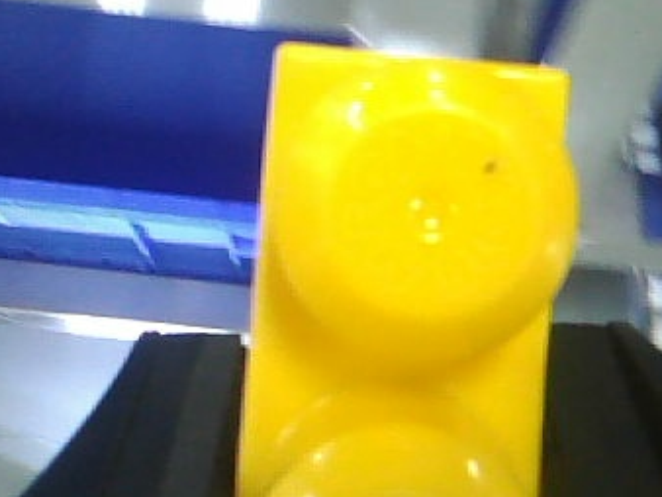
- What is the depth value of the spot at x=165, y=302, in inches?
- 32.8in.
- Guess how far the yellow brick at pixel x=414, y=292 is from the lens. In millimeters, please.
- 87mm.
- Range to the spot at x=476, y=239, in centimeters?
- 8.8cm.
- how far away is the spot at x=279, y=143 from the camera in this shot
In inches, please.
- 3.7in.
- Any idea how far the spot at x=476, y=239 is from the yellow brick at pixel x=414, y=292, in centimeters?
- 0.8cm.
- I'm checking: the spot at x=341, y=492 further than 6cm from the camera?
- Yes.
